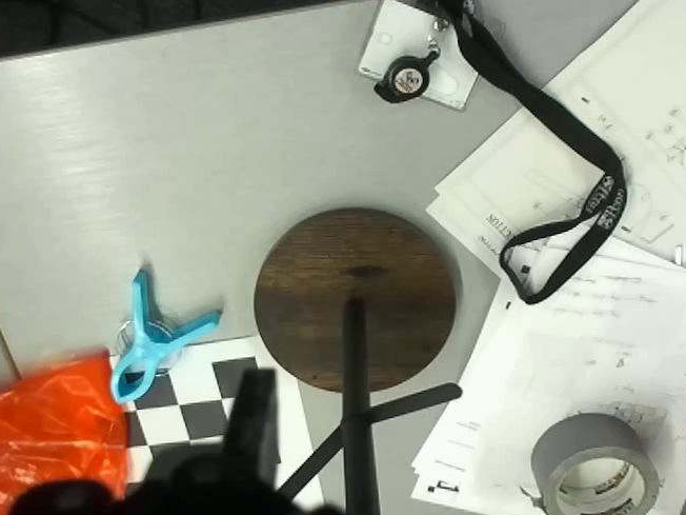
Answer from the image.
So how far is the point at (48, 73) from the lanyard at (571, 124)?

38.9 centimeters.

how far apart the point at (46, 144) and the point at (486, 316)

38.3 centimeters.

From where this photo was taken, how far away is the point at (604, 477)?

70.3 centimeters.

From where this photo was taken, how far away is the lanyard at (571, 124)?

58.5 centimeters.

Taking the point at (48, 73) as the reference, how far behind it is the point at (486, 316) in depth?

9.1 centimeters.

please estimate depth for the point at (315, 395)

69.9 centimeters.

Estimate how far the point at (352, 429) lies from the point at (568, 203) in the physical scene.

27.5 centimeters.

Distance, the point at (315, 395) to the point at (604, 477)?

27.6 centimeters.

